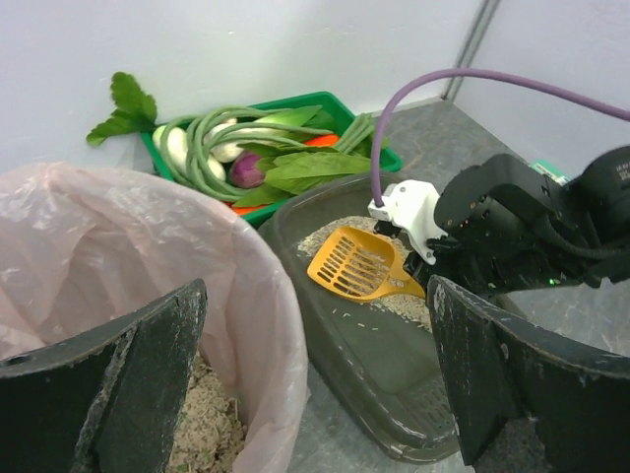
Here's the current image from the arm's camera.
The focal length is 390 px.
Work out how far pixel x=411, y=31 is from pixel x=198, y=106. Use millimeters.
Approximately 464mm.
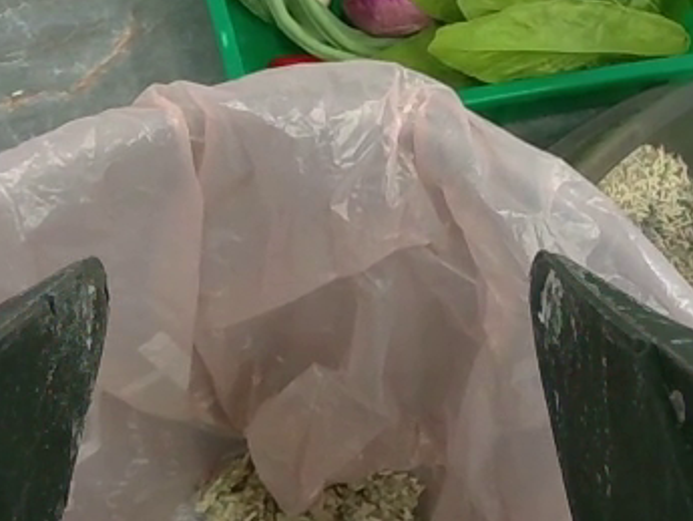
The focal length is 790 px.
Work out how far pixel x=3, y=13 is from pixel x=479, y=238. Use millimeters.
Approximately 432mm.
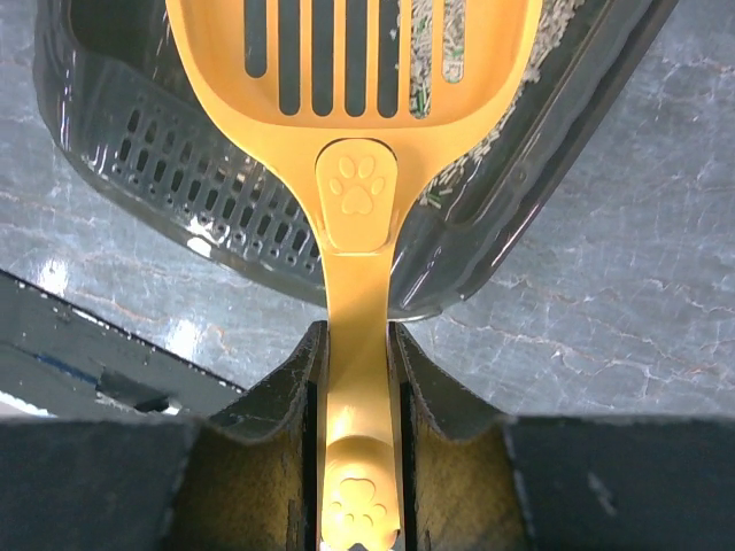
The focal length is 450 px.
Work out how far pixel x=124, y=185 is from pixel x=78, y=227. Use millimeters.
Approximately 130mm.
